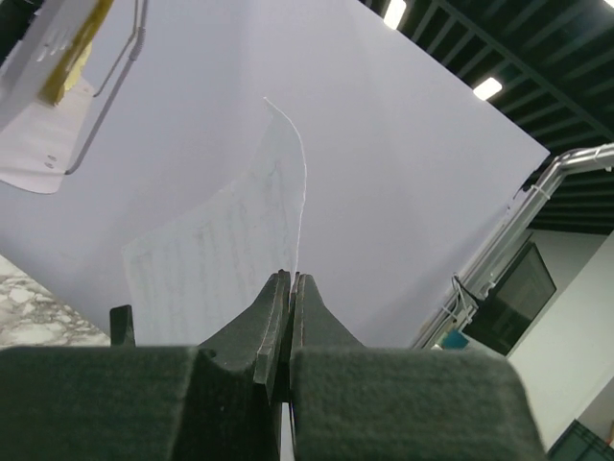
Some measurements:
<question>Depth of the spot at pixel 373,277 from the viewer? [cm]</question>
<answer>The spot at pixel 373,277 appears at a camera distance of 86 centimeters.</answer>
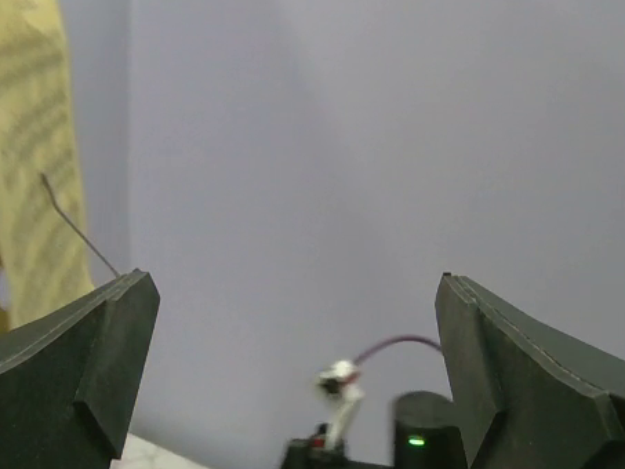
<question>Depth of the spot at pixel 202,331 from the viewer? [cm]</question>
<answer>The spot at pixel 202,331 appears at a camera distance of 96 centimeters.</answer>
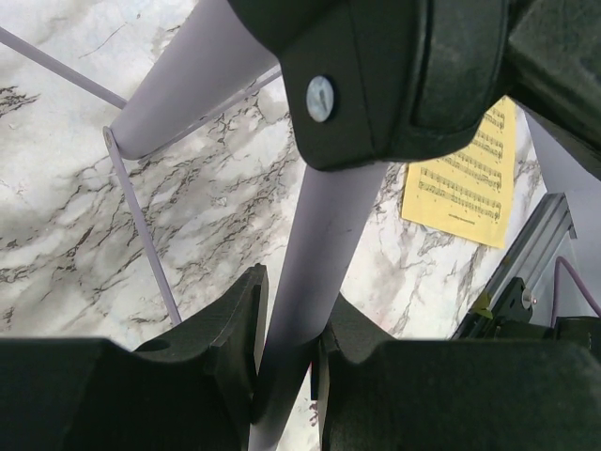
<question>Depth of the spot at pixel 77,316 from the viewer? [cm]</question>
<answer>The spot at pixel 77,316 appears at a camera distance of 20 centimeters.</answer>
